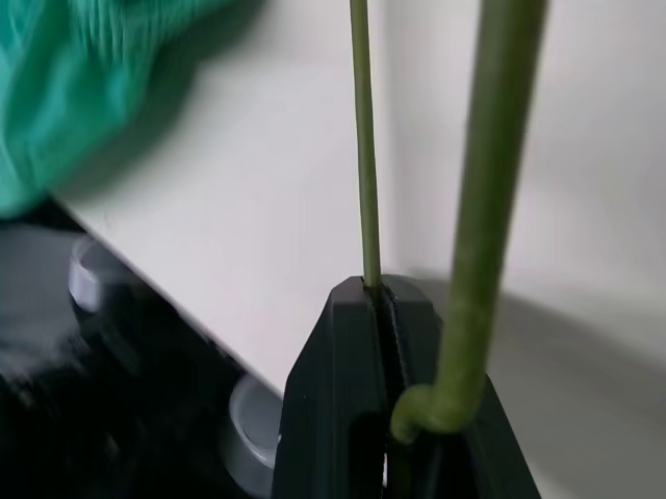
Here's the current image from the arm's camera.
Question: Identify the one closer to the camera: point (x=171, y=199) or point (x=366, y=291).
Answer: point (x=366, y=291)

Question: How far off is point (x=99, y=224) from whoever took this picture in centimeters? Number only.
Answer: 17.0

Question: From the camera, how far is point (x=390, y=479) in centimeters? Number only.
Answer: 6.2

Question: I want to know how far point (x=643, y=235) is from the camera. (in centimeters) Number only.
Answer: 7.4

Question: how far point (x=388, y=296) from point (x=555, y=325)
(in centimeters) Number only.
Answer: 3.5

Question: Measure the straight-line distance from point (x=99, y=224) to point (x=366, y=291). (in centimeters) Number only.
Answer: 13.4

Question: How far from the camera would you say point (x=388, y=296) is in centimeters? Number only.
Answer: 8.2

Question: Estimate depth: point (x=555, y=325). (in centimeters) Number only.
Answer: 8.3

